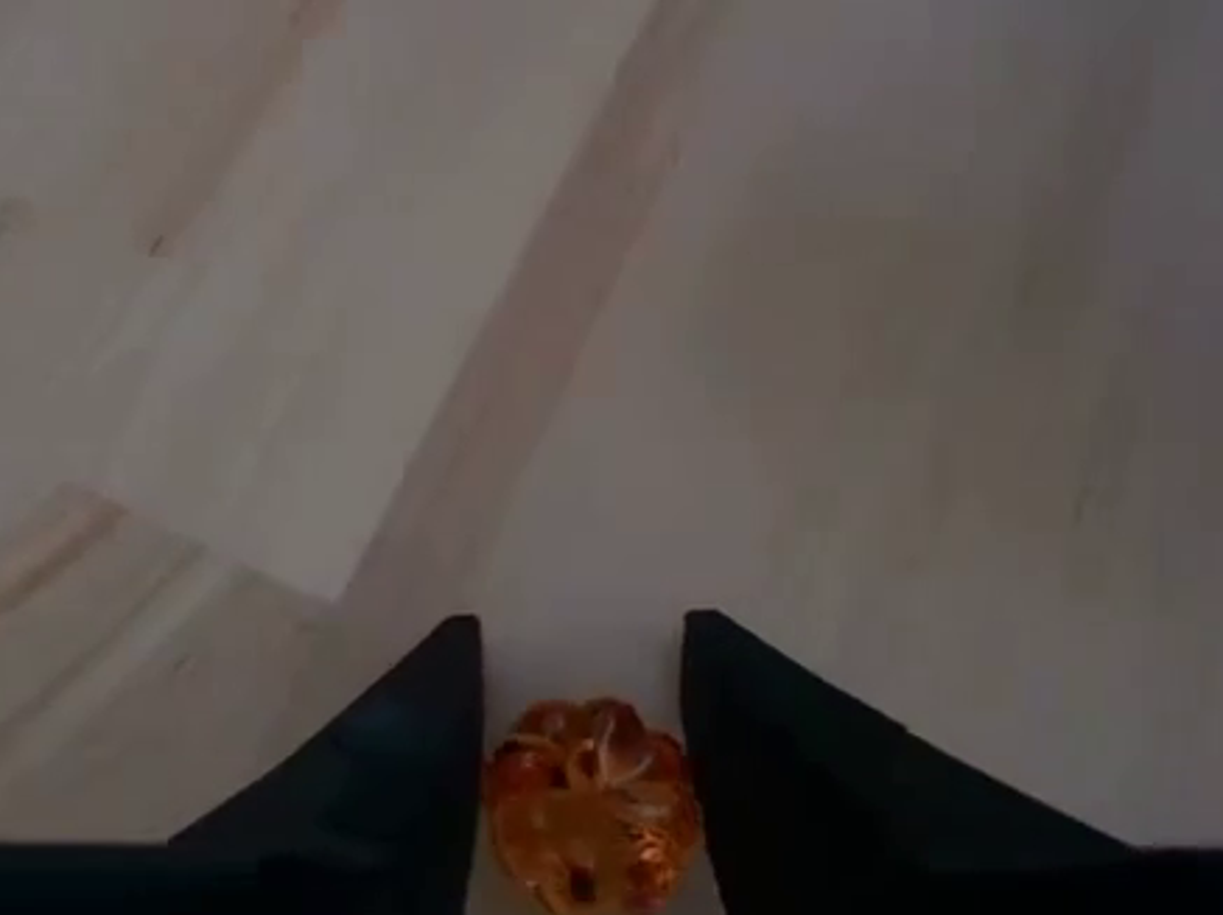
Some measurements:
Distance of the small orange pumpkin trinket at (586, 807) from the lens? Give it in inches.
3.5

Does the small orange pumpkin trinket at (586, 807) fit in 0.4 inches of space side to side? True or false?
false

